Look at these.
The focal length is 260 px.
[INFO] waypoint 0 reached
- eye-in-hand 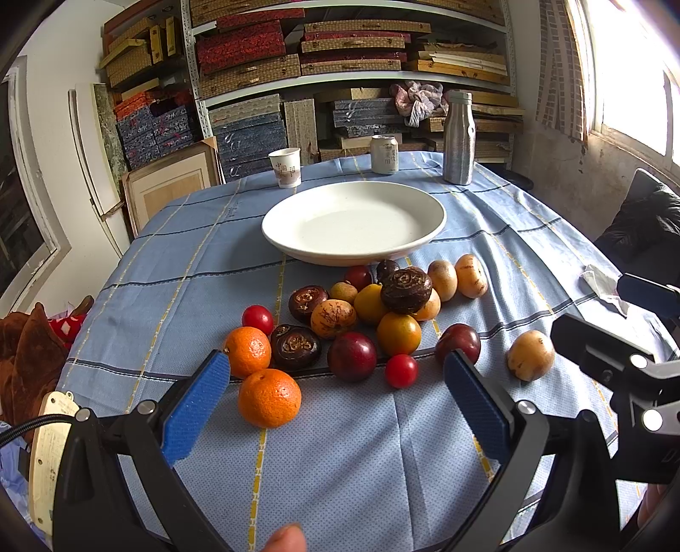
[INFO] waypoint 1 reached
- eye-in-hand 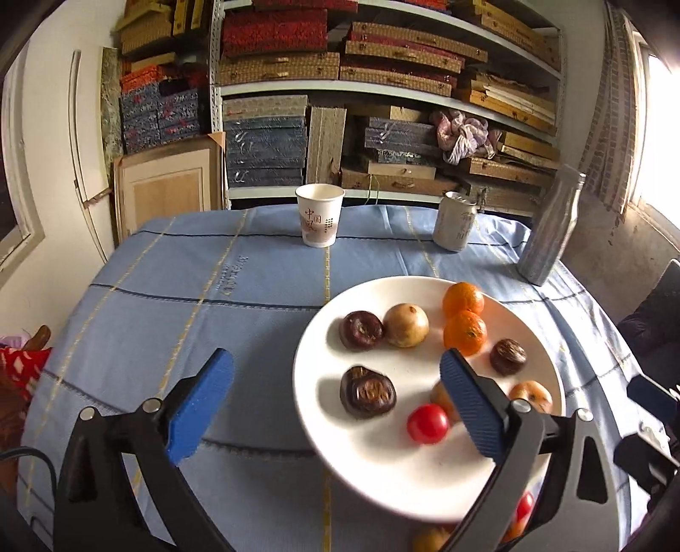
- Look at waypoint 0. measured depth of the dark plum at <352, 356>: 0.19 metres
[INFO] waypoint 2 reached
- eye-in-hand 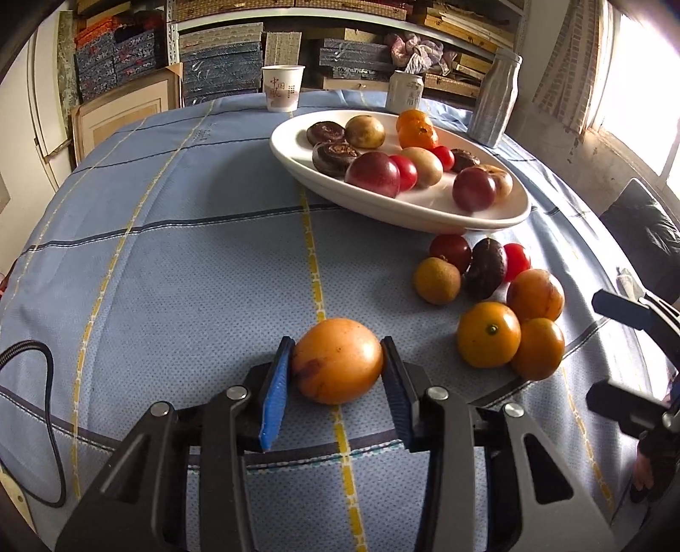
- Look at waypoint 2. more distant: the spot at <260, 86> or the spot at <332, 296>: the spot at <260, 86>
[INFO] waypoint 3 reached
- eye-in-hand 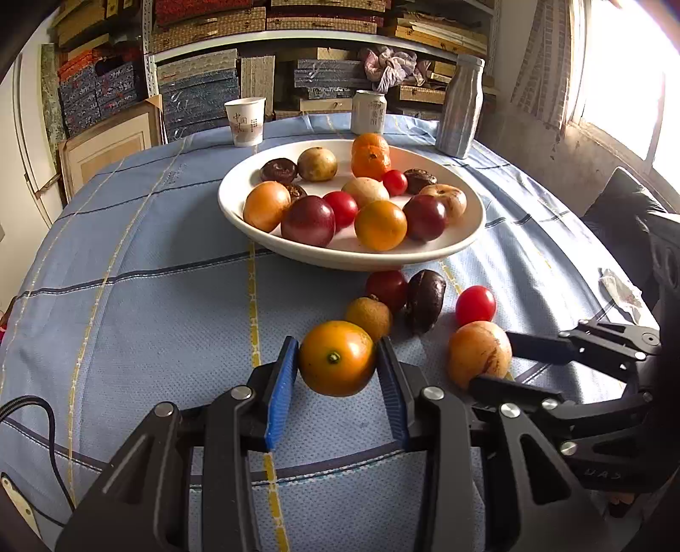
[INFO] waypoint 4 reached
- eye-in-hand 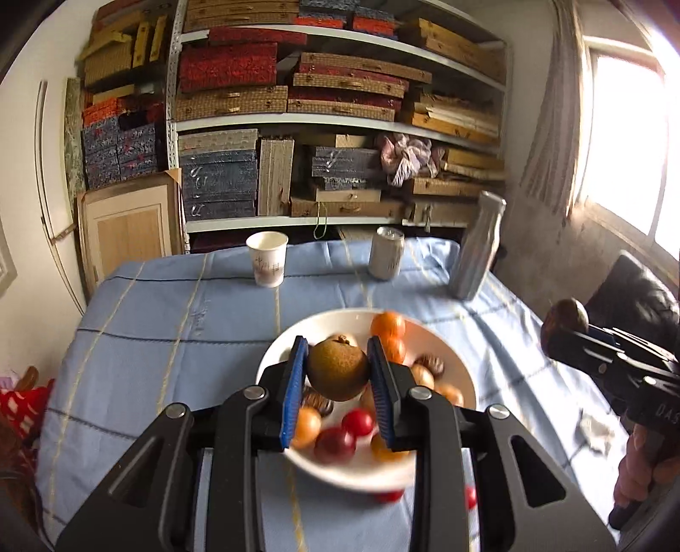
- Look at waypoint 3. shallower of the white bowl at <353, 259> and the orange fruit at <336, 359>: the orange fruit
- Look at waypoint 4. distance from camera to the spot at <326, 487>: 0.20 metres
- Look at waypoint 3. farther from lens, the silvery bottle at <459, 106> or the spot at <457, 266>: the silvery bottle at <459, 106>
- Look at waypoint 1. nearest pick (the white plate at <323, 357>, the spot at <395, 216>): the white plate at <323, 357>
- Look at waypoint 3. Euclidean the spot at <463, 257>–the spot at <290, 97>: 1.35 metres
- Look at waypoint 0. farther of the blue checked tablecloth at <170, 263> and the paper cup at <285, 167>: the paper cup
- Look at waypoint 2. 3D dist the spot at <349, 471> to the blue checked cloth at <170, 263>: 0.16 metres
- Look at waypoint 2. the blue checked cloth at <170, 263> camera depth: 0.15 metres
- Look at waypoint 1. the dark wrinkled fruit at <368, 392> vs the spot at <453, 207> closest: the dark wrinkled fruit at <368, 392>
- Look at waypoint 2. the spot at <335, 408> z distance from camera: 0.11 metres
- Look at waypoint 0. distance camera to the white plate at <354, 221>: 0.39 metres
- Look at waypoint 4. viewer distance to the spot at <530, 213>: 1.24 metres
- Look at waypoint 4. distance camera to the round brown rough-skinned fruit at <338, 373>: 0.10 metres
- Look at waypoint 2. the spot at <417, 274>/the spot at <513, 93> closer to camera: the spot at <417, 274>
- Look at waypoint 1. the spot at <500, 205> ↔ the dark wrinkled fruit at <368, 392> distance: 1.43 metres
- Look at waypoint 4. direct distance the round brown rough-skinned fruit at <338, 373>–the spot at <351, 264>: 0.46 metres
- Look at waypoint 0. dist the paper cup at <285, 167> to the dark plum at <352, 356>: 0.48 metres
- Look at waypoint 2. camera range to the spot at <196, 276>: 0.15 metres
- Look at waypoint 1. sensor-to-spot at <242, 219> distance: 0.46 metres
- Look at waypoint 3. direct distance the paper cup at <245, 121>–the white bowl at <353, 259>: 0.37 metres
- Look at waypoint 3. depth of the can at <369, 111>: 0.41 metres
